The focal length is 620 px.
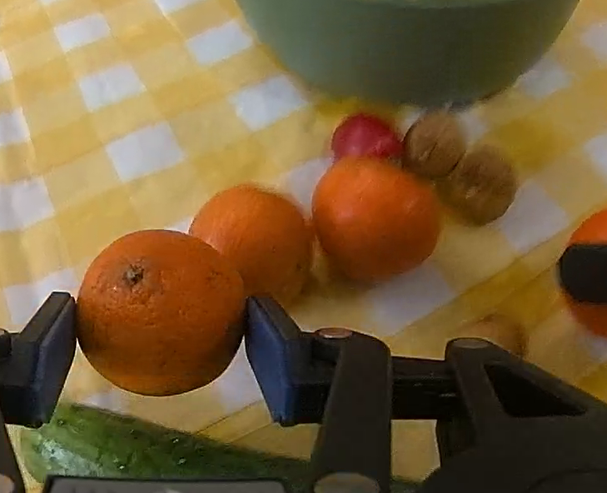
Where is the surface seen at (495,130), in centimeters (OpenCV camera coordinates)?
(8.8, -4.9, 26.8)

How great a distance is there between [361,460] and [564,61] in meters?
0.280

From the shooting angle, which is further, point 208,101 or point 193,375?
point 208,101

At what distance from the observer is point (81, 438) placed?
0.167m

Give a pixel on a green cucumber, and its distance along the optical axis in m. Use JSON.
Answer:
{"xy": [156, 445], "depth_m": 0.165}

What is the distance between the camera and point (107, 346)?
5.31 inches

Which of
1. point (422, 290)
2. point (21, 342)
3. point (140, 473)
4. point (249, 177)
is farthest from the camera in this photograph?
point (249, 177)

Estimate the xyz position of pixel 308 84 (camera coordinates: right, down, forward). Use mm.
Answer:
(4, -76, 287)

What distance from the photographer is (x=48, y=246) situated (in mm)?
241

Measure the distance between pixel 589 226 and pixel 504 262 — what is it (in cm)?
4.6

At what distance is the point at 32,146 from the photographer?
0.896ft

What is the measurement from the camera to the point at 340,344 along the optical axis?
0.113 meters

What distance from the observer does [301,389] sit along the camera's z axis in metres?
0.107

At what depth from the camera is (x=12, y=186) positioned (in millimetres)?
259

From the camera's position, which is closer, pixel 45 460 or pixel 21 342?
pixel 21 342

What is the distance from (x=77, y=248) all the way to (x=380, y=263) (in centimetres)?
12.1

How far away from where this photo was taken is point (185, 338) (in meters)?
0.136

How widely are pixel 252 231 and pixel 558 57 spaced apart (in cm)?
20.1
